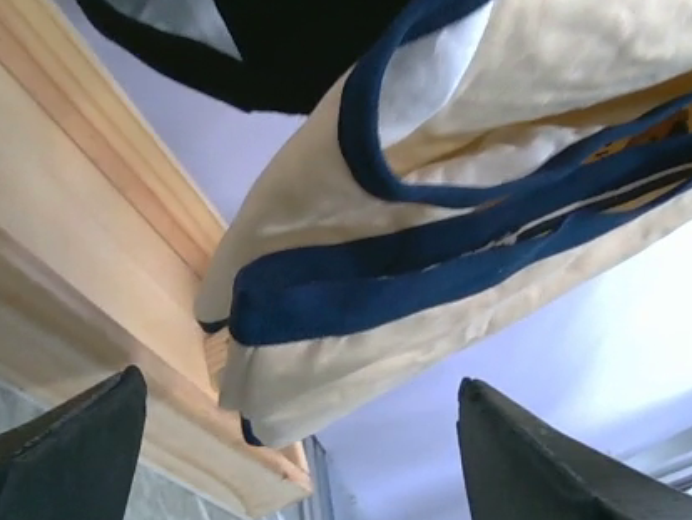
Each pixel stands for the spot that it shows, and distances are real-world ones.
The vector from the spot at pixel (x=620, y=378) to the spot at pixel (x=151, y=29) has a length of 70 centimeters.
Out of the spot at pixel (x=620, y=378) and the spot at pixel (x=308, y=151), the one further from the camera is the spot at pixel (x=620, y=378).
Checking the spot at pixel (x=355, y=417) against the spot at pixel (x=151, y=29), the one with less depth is the spot at pixel (x=151, y=29).
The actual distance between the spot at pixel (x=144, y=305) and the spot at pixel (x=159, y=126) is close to 15 centimeters.
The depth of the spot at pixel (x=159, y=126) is 51 centimeters.
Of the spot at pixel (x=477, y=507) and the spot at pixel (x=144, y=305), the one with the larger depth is the spot at pixel (x=144, y=305).
